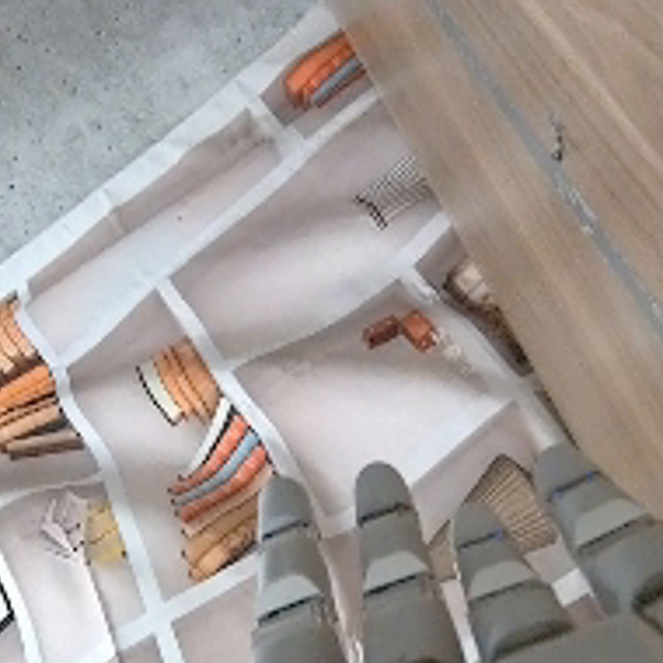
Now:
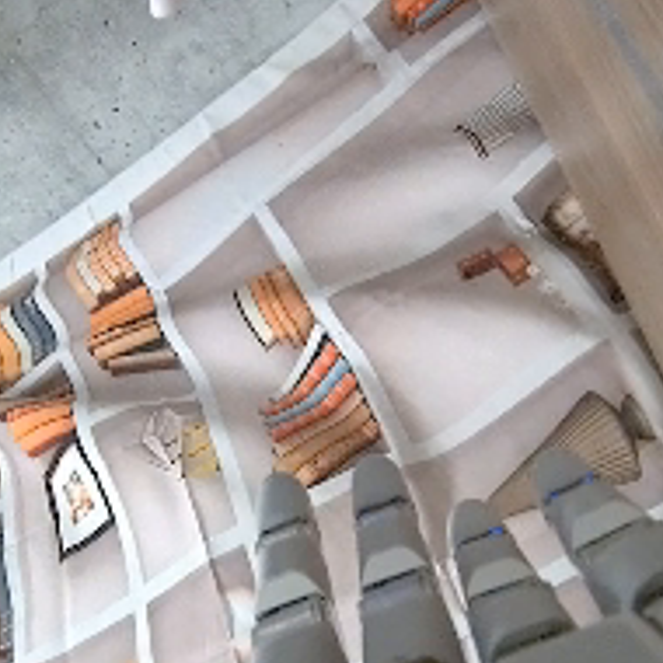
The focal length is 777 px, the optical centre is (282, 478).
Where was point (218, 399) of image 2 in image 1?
[123, 479]
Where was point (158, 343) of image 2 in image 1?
[60, 423]
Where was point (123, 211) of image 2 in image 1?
[21, 288]
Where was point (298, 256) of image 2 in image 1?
[203, 329]
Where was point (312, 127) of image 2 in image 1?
[212, 201]
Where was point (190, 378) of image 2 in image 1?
[93, 459]
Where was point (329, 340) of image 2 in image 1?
[237, 413]
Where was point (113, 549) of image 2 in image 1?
[13, 647]
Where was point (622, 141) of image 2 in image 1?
[514, 206]
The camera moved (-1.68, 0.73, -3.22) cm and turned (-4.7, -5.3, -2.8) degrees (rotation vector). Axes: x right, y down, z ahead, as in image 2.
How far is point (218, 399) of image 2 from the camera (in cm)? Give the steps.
In image 1: (123, 479)
Lens distortion: small, but non-square pixels can throw off triangulation
Depth ≈ 79.9 cm
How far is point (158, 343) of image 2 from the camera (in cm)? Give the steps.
In image 1: (60, 423)
Lens distortion: small, but non-square pixels can throw off triangulation
Depth ≈ 88.7 cm
